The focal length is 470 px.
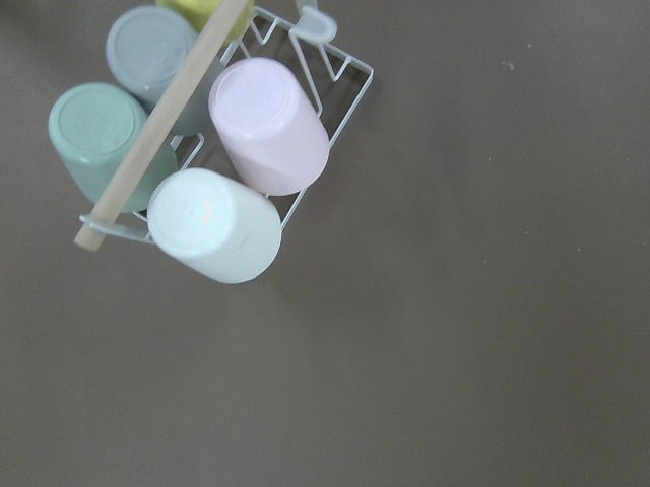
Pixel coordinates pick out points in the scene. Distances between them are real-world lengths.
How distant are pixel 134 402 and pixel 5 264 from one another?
0.605 feet

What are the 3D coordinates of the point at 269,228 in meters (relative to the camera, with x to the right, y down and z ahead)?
(-0.040, -0.013, 0.341)

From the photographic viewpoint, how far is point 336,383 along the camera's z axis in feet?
1.419

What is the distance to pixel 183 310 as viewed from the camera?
0.444 meters

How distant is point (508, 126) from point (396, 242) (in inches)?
5.92

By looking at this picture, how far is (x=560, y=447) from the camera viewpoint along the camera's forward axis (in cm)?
41.8

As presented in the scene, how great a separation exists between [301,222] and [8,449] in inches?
13.83

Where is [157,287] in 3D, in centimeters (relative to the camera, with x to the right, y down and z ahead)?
(-15.8, 3.9, 44.7)

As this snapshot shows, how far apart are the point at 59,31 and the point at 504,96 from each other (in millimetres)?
439

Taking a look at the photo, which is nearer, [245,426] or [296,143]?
[296,143]

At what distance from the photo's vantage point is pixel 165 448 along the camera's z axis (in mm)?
437

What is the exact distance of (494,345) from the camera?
42.7 centimetres

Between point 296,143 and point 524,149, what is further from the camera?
point 524,149

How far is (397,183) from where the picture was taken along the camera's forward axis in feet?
1.448

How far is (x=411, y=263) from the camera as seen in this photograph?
1.430 ft

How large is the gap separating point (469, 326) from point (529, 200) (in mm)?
128

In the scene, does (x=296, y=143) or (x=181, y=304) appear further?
(x=181, y=304)

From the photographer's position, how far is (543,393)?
0.422m

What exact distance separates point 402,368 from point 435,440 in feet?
0.229

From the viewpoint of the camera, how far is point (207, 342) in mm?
441

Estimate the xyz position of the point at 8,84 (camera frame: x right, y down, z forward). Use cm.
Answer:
(-31.5, -16.1, 46.7)
